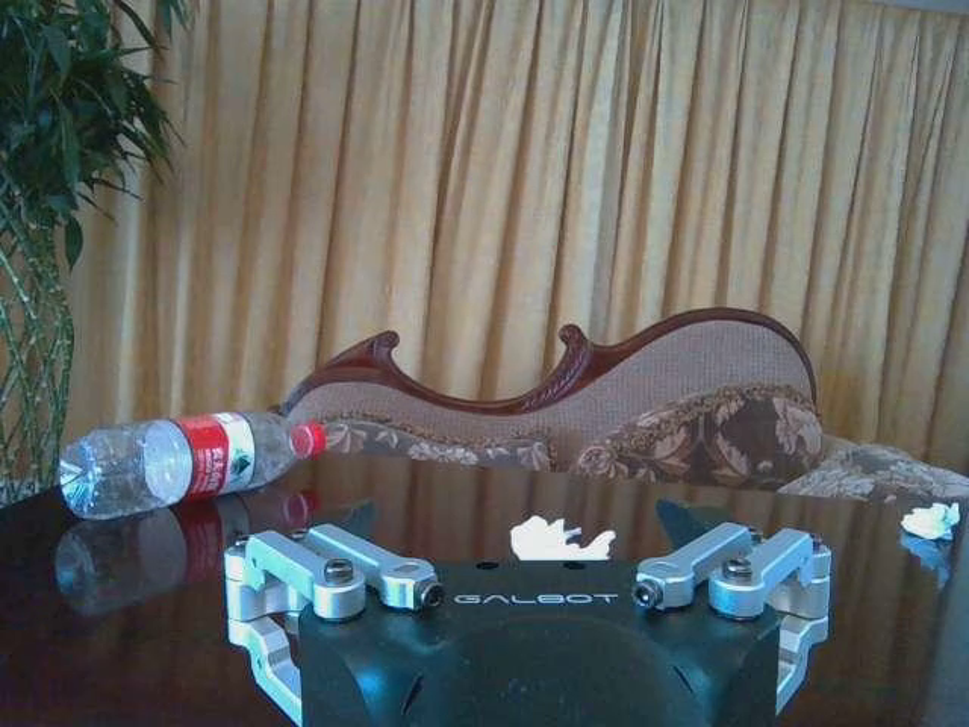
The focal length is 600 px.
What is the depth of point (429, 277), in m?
2.28
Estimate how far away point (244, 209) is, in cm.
223.8
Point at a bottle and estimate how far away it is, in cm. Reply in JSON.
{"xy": [146, 465], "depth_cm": 40.6}
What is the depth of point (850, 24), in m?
2.36
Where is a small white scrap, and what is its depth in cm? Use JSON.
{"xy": [539, 538], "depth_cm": 38.8}
